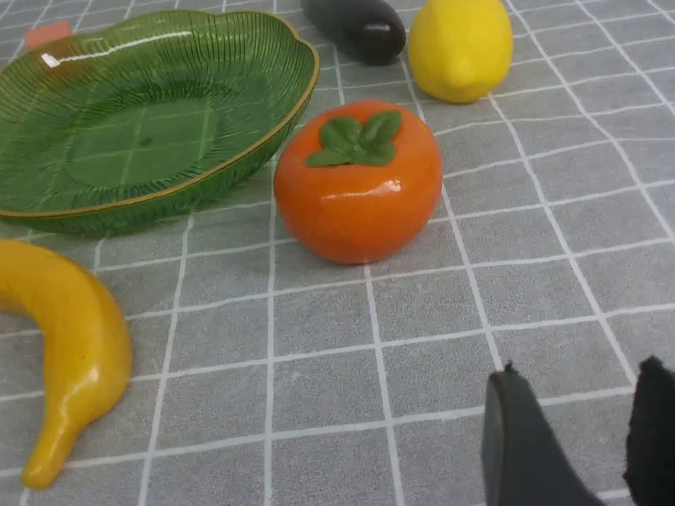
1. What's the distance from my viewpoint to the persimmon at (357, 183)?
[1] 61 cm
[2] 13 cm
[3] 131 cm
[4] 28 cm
4
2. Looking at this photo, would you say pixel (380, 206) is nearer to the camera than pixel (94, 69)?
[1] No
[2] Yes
2
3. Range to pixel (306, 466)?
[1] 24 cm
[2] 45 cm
1
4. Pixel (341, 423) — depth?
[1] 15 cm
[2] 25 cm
2
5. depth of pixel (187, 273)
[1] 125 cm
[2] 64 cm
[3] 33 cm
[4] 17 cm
3
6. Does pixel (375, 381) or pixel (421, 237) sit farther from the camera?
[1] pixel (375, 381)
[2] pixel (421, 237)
2
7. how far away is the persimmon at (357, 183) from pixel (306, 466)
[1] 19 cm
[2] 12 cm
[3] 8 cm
2
